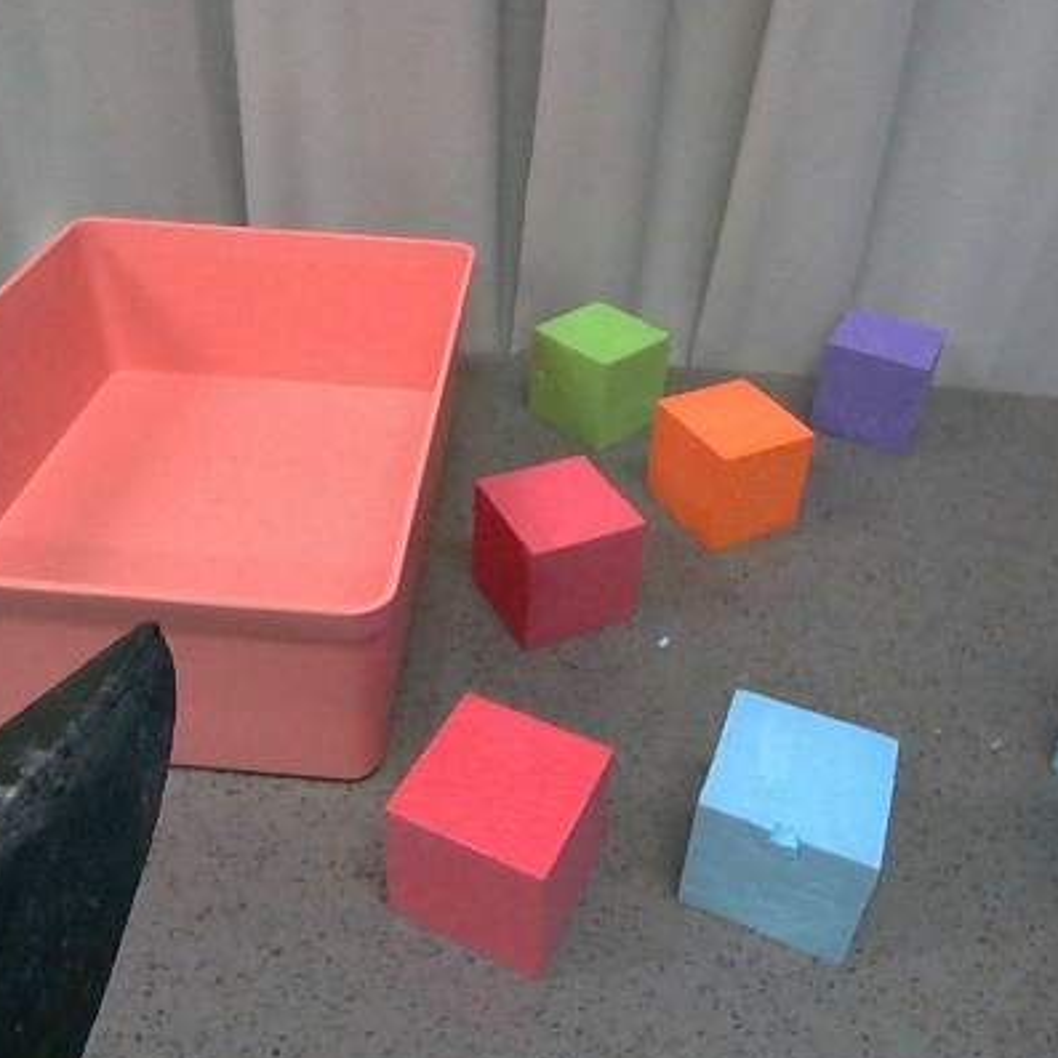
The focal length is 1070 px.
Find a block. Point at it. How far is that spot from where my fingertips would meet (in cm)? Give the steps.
Where the fingertips would meet: pixel (620, 664), depth ≈ 10.2 cm
Block: pixel (499, 814), depth ≈ 34.9 cm
Ahead = object depth − fingertip depth = 34.9 − 10.2 = 24.7 cm
Right of the fingertips ≈ -1.4 cm
Down from the fingertips ≈ 9.4 cm
Straight-line distance = √(ahead² + right² + down²) = √(24.7² + (-1.4)² + 9.4²) = 26.5 cm
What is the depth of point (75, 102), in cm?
66.5
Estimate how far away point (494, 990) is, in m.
0.36
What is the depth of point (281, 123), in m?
0.67
